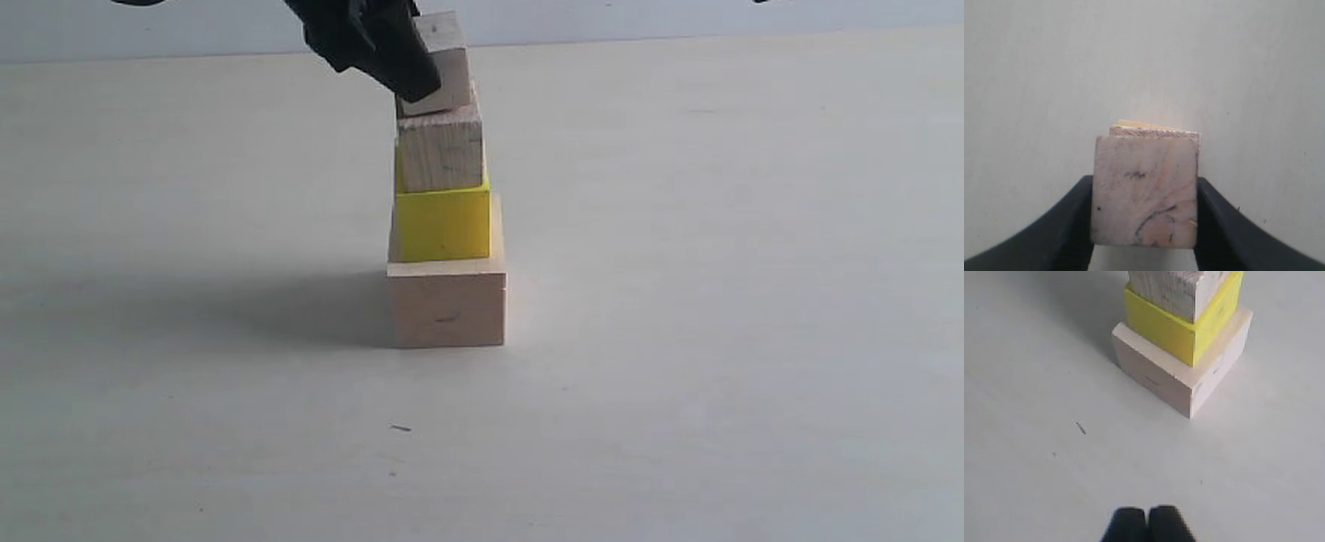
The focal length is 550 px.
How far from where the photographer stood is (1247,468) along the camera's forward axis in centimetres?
47.1

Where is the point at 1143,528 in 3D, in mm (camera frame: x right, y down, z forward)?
(0, 23, 105)

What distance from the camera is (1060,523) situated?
468 millimetres

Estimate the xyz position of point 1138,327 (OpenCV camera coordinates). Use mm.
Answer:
(-5, -60, 418)

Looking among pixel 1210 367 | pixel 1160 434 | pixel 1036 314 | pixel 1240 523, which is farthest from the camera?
pixel 1036 314

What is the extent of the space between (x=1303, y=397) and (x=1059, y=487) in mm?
228

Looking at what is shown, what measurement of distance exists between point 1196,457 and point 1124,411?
7.7 cm

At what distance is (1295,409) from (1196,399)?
3.70 inches

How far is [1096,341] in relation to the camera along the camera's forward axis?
20.52 inches

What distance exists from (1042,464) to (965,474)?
0.227 feet

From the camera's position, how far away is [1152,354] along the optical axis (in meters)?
0.425

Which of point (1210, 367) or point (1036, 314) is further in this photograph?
point (1036, 314)

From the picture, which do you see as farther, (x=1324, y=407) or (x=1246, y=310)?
(x=1324, y=407)

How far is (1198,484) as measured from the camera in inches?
18.50

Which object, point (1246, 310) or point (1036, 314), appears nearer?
point (1246, 310)

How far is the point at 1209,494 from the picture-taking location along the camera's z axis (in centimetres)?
46.6

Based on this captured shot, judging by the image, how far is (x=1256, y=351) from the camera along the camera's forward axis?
1.661ft

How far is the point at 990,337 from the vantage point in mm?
532

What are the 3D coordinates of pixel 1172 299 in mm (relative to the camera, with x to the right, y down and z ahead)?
(18, -67, 345)

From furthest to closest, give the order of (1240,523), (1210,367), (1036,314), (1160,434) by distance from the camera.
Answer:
(1036,314) > (1160,434) > (1240,523) > (1210,367)

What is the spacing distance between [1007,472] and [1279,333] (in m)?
0.277

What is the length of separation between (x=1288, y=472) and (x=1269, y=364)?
3.91 inches

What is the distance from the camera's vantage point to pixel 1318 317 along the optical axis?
513mm
